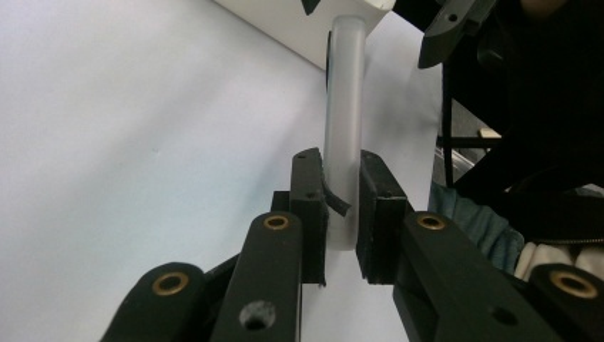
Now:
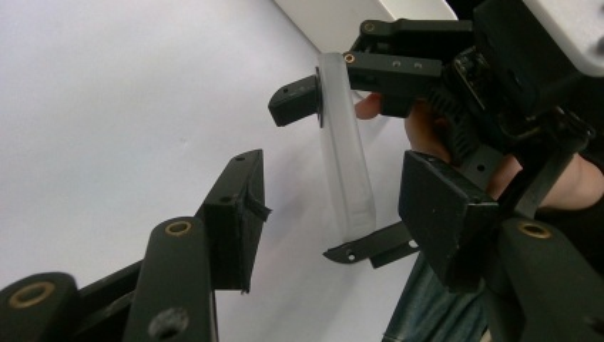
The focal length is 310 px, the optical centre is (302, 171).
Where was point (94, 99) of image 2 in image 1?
[50, 128]
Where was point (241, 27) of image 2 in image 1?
[188, 31]
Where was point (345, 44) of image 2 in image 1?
[295, 22]
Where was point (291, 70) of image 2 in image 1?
[248, 61]
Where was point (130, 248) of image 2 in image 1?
[122, 269]
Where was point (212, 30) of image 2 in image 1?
[159, 39]
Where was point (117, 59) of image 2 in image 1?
[65, 85]
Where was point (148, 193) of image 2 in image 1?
[129, 208]
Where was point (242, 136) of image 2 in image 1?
[215, 133]
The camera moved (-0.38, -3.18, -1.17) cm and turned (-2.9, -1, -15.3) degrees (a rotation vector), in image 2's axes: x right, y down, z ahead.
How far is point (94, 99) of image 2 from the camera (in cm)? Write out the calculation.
Same point in image 1: (50, 128)
Lens distortion: small
Corrected for the turn = (50, 128) rotated by (2.9, 1, 15.3) degrees = (78, 48)
Parallax in y = 48 - 99 = -51 px
Pixels from centre = 48 - 171 = -123 px
Depth = (focal length * move down - pixels from centre * move ahead) / parallax = (310 * (-3.18) - (-123) * (-1.17)) / (-51) = (-985.8 - 143.91) / (-51) = -1129.71 / (-51) = 22.2 cm
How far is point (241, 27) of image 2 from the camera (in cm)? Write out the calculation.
Same point in image 1: (188, 31)
Lens distortion: small
Corrected for the turn = (188, 31) rotated by (2.9, 1, 15.3) degrees = (235, -13)
Parallax in y = -13 - 27 = -40 px
Pixels from centre = -13 - 171 = -184 px
Depth = (focal length * move down - pixels from centre * move ahead) / parallax = (310 * (-3.18) - (-184) * (-1.17)) / (-40) = (-985.8 - 215.28) / (-40) = -1201.08 / (-40) = 30.0 cm
